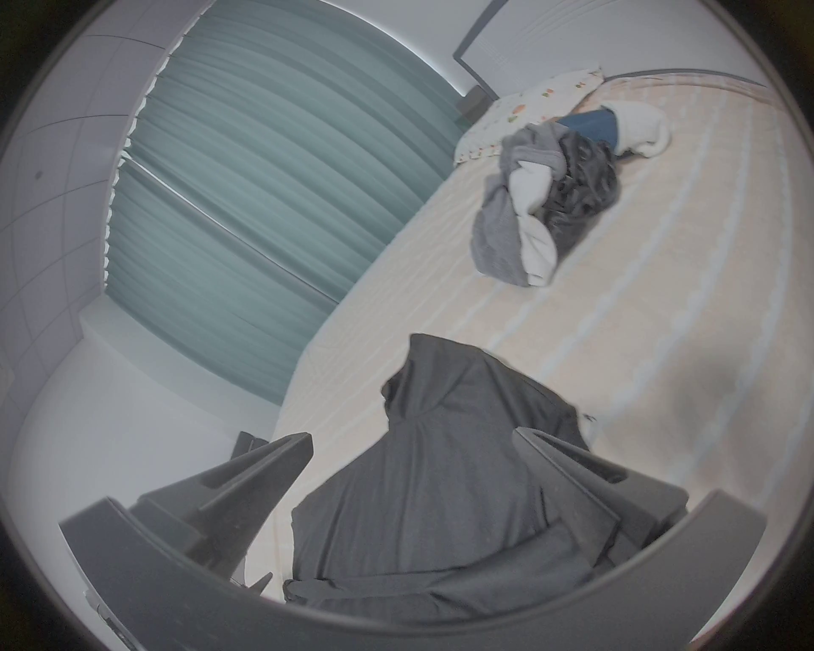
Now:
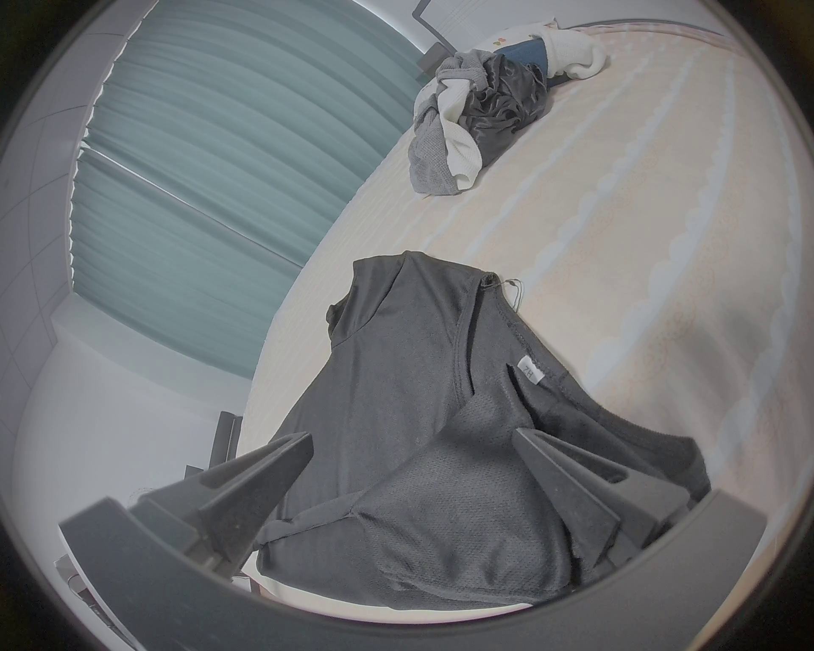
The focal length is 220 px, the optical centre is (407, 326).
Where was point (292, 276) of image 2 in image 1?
[327, 310]
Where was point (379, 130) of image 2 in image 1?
[419, 173]
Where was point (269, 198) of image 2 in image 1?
[309, 233]
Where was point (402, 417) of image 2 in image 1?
[474, 519]
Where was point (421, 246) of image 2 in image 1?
[490, 343]
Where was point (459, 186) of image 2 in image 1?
[531, 281]
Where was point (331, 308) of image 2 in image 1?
[387, 382]
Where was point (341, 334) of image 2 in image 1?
[399, 413]
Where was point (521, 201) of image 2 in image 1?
[598, 322]
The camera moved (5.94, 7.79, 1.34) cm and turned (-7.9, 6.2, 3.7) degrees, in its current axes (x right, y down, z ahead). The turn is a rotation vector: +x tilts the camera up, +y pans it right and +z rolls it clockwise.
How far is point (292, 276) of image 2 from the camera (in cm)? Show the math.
In image 1: (327, 310)
Lens distortion: too large to triangulate
Depth ≈ 162.4 cm
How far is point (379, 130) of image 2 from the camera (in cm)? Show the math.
In image 1: (419, 173)
Lens distortion: too large to triangulate
Depth ≈ 110.7 cm
